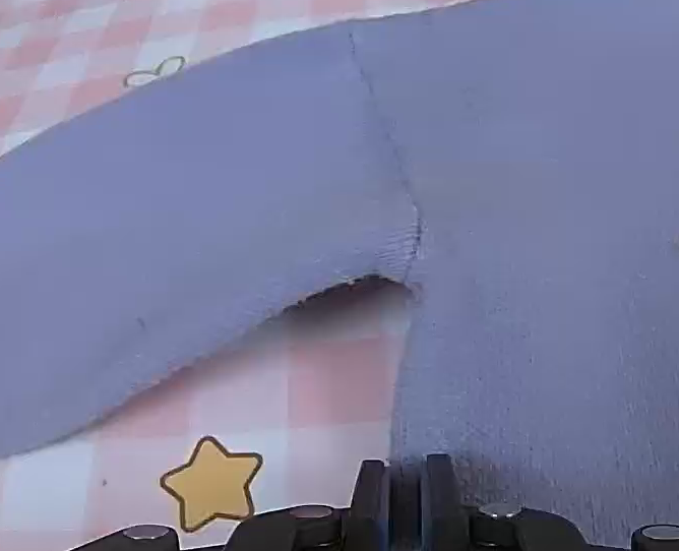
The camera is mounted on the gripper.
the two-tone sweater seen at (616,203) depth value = 20.5 cm.
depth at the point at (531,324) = 18.1 cm.
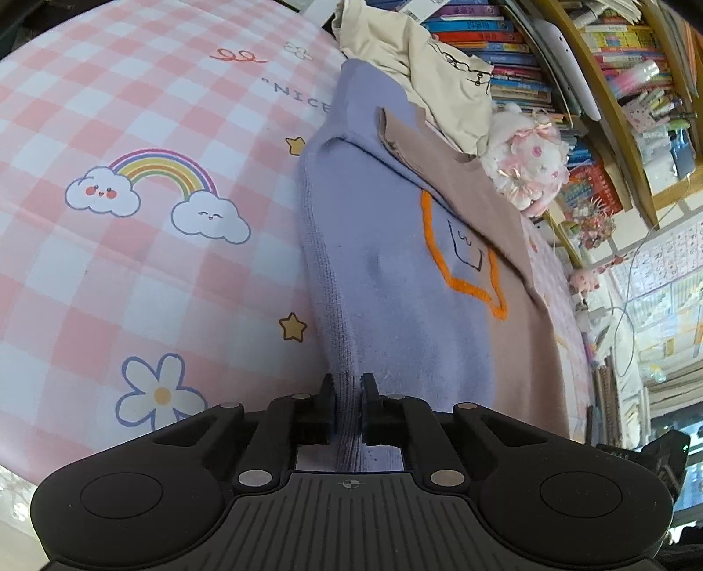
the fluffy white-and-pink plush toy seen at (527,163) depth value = 49.0 cm.
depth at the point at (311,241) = 18.5 cm.
